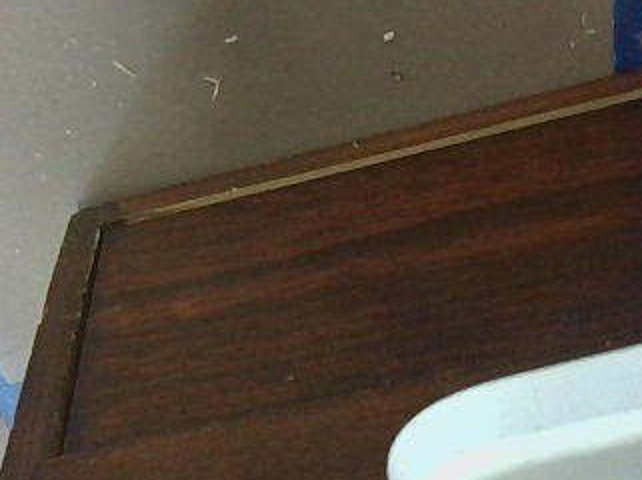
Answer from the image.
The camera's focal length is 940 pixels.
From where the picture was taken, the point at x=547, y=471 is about 6.4 in away.
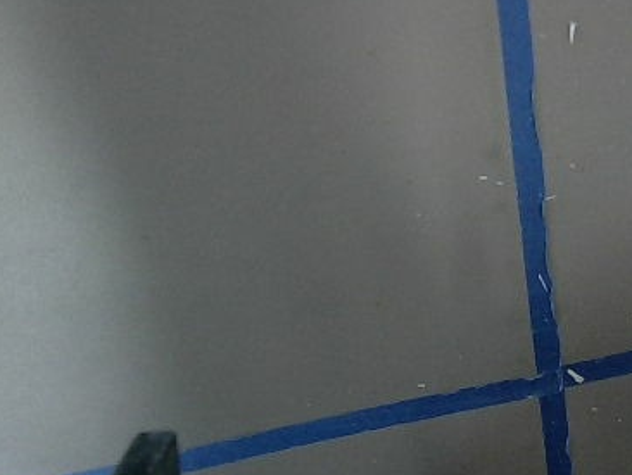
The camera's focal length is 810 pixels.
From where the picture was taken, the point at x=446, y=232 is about 10.7 in away.
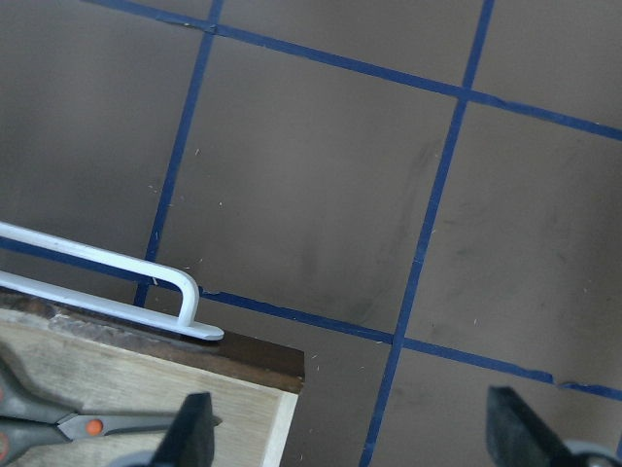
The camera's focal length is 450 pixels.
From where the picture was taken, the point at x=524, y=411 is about 5.0 in away.
